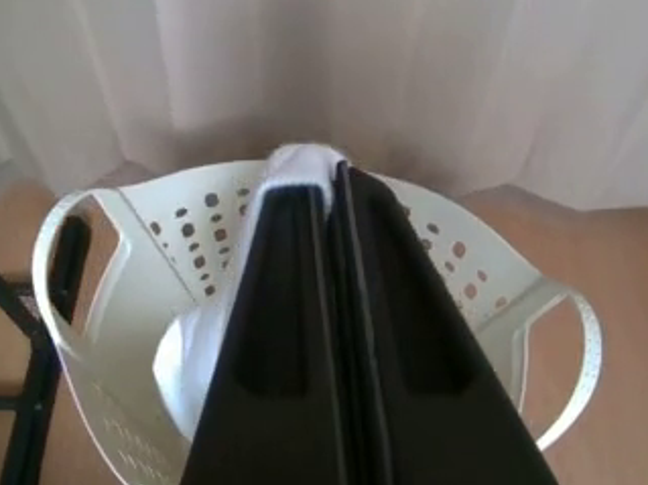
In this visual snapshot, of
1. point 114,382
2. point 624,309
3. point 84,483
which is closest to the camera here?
point 114,382

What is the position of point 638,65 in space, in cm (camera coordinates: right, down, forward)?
(36.4, -20.6, 78.0)

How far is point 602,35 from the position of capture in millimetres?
743

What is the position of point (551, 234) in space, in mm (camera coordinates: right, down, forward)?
(346, -14, 1032)

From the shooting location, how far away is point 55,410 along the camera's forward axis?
2.780 ft

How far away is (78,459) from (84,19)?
0.547 meters

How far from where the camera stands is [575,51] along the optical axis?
76.7 centimetres

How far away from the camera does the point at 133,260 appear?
66.0 centimetres

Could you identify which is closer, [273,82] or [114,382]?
[114,382]

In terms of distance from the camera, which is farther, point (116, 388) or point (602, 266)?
point (602, 266)

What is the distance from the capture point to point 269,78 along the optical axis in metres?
0.830

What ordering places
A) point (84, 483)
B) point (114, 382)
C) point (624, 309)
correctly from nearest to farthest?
point (114, 382), point (84, 483), point (624, 309)

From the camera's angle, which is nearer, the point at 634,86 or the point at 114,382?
the point at 114,382

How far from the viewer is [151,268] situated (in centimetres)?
69.8

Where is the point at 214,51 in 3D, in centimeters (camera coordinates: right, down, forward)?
(-13.0, -22.6, 76.5)

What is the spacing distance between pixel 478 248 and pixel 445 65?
25.3 cm

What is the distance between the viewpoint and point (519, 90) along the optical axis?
0.825 m

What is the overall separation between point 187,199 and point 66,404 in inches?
14.63

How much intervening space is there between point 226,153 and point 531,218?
48.2 cm

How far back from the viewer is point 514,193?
1059mm

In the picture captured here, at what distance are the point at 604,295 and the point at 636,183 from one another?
16.9 centimetres

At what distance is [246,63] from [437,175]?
340mm

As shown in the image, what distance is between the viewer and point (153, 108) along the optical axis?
859 mm
